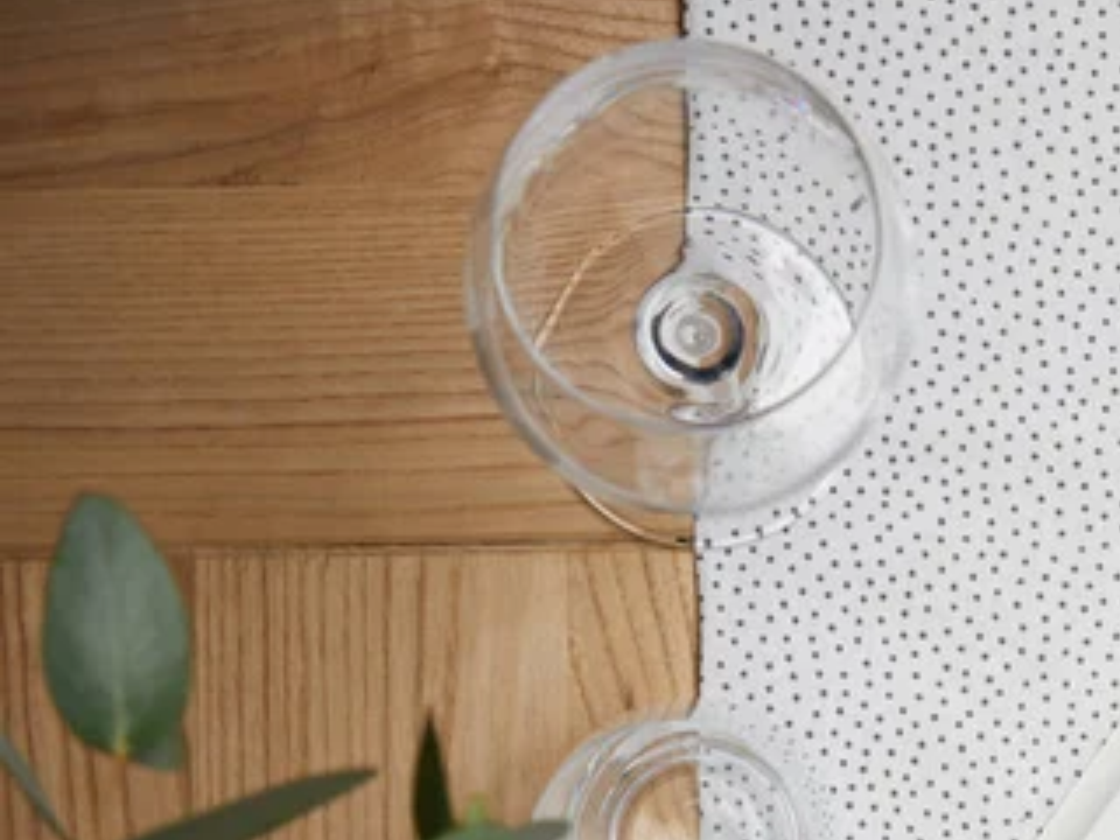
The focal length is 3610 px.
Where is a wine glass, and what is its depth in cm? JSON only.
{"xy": [691, 288], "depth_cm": 91.7}
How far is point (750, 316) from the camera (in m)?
0.918
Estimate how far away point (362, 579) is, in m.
0.924
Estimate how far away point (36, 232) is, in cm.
92.3
